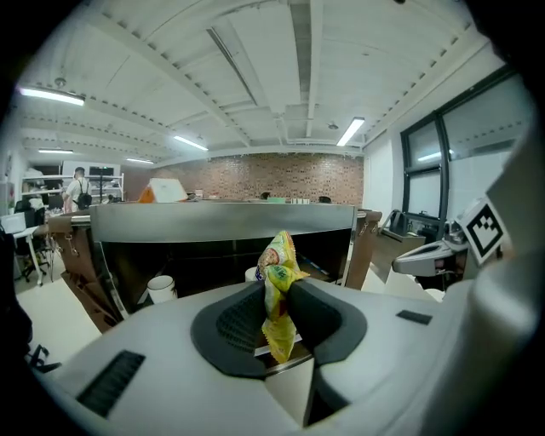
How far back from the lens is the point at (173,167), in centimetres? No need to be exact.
399

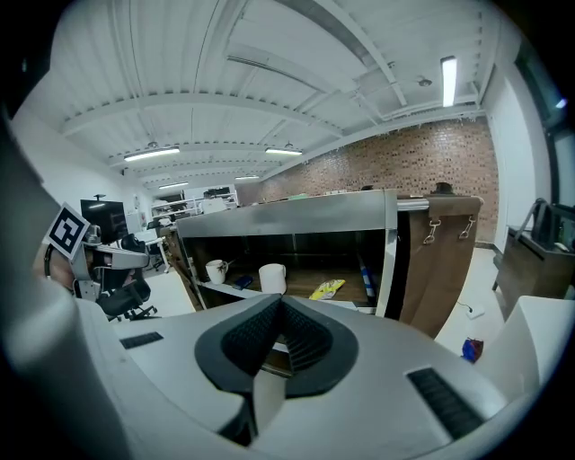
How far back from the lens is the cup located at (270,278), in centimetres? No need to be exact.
42

